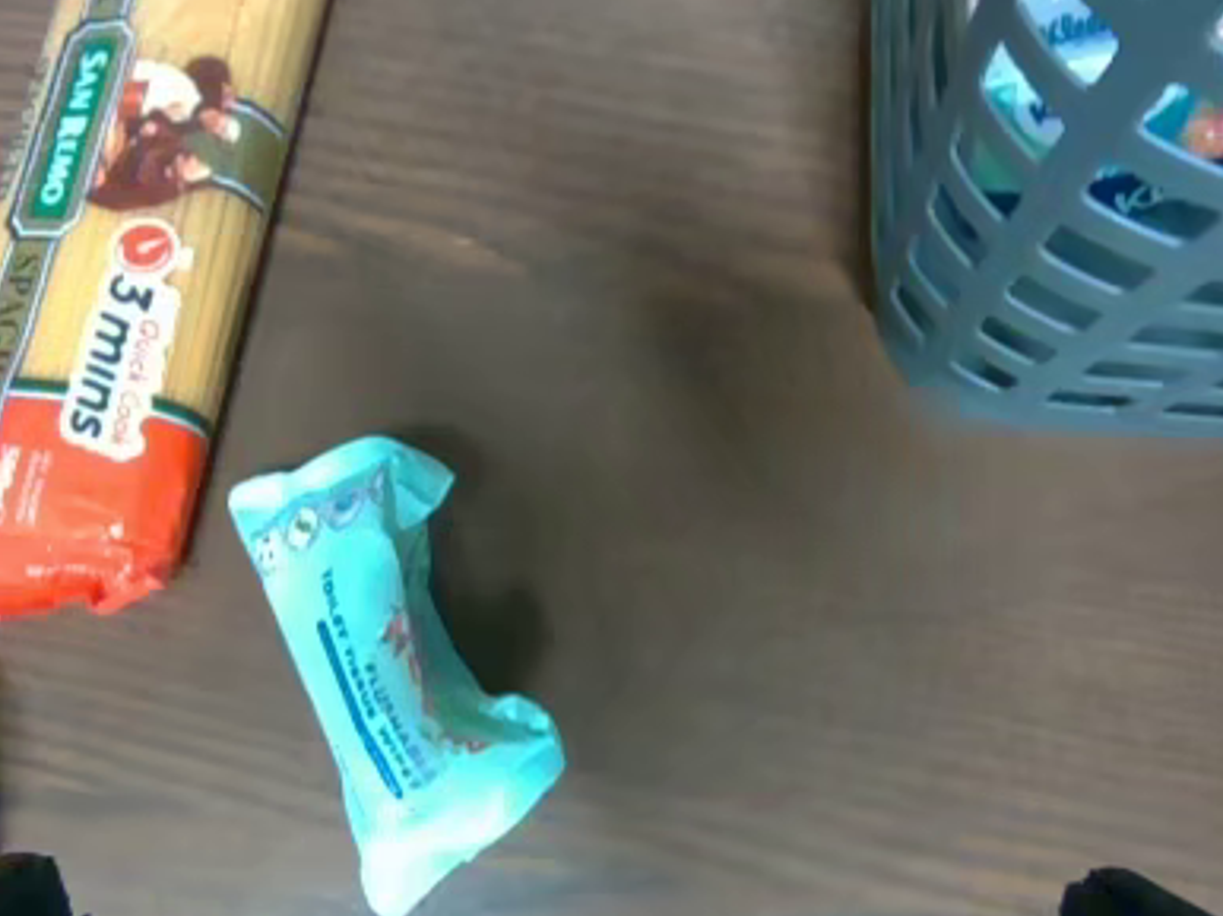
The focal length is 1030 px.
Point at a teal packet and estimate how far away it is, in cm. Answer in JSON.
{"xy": [397, 667], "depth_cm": 24.9}
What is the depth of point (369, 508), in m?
0.265
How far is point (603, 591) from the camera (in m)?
0.313
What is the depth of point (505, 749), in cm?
24.7
